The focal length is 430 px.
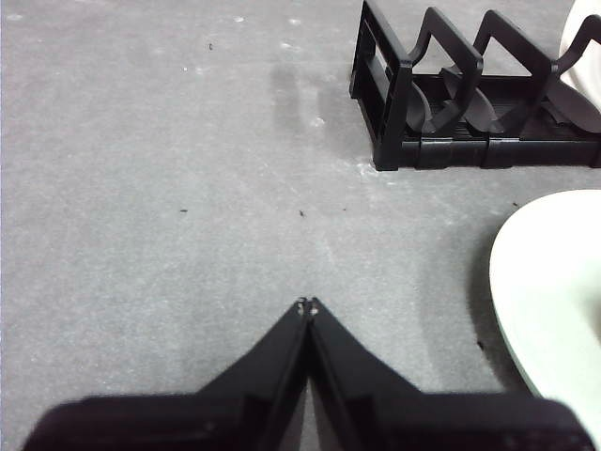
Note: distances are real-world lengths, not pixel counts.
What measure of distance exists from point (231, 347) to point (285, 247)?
6.9 centimetres

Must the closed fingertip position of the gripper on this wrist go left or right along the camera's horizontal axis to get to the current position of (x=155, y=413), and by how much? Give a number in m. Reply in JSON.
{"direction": "left", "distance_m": 0.019}

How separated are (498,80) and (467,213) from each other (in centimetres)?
17.9

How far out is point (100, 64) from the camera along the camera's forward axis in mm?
397

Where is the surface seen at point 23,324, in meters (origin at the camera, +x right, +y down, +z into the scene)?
(-0.135, 0.047, 0.204)

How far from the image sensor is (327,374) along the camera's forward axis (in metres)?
0.088

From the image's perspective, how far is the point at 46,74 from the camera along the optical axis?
376 millimetres

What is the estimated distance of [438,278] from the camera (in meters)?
0.241

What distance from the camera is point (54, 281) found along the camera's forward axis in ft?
0.732

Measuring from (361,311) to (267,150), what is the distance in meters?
0.151

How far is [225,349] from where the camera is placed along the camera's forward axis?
0.202 metres

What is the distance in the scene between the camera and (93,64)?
1.300 ft

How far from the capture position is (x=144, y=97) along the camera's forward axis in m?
0.360

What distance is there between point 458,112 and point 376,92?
6.5cm

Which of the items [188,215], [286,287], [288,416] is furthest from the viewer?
[188,215]

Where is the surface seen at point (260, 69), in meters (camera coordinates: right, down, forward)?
(-0.045, -0.152, 0.413)

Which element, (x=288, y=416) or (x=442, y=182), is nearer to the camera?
(x=288, y=416)

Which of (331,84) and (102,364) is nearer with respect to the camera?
(102,364)

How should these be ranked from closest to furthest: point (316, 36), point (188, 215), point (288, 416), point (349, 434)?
point (349, 434) → point (288, 416) → point (188, 215) → point (316, 36)

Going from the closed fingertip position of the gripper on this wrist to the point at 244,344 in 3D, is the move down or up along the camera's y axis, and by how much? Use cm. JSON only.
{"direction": "down", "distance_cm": 3.0}

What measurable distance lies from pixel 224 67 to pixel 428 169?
0.223 meters

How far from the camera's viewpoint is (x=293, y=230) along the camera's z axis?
261 millimetres

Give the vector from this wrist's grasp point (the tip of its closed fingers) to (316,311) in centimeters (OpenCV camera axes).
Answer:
(0.3, -0.3, -1.4)

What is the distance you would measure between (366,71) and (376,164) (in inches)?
3.79

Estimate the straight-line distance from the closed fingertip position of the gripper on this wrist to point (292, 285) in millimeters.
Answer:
99

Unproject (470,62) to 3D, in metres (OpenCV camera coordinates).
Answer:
(0.107, -0.107, 0.282)
